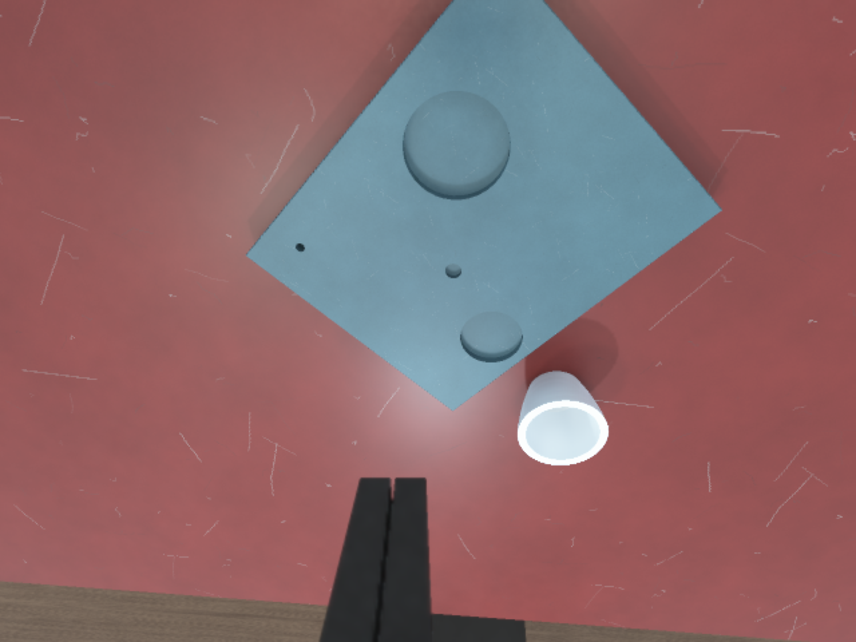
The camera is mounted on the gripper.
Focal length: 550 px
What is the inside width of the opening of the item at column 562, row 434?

Roughly 0.041 m

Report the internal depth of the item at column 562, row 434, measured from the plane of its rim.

Roughly 0.032 m

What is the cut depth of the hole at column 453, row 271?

Roughly 0.003 m

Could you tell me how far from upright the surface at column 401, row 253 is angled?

Roughly 90 degrees

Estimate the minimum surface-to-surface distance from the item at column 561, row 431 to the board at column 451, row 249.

Roughly 0.020 m

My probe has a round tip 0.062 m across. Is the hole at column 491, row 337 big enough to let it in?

No

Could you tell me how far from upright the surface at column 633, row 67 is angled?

Roughly 90 degrees

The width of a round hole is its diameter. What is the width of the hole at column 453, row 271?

Roughly 0.008 m

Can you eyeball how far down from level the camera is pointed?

Roughly 57 degrees

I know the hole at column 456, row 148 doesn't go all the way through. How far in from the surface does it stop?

Roughly 0.006 m

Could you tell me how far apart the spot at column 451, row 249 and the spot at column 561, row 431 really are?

Roughly 0.135 m

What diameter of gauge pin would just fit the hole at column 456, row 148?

Roughly 0.048 m

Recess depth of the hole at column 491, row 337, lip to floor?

Roughly 0.004 m

